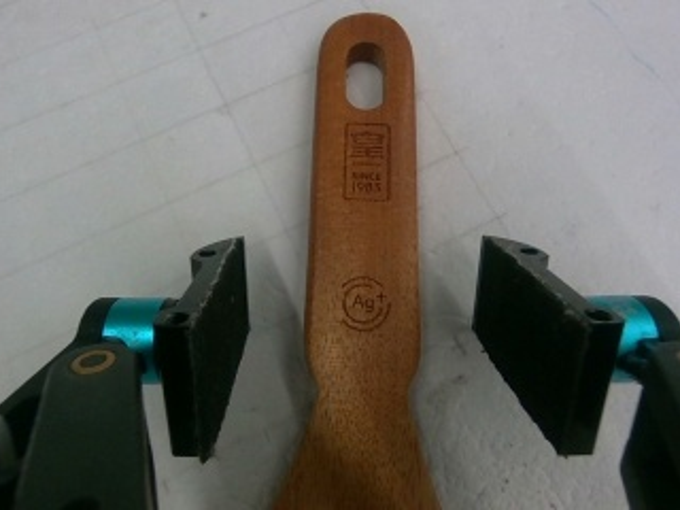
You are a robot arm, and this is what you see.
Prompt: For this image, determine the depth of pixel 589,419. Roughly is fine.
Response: 7 cm.

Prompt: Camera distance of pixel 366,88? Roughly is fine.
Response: 12 cm.

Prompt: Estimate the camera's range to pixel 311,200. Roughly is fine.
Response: 11 cm.

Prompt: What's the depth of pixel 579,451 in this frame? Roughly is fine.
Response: 7 cm.

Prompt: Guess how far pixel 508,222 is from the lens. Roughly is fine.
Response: 12 cm.

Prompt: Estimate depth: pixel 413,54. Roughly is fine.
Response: 13 cm.

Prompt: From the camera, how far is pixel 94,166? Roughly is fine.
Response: 12 cm.

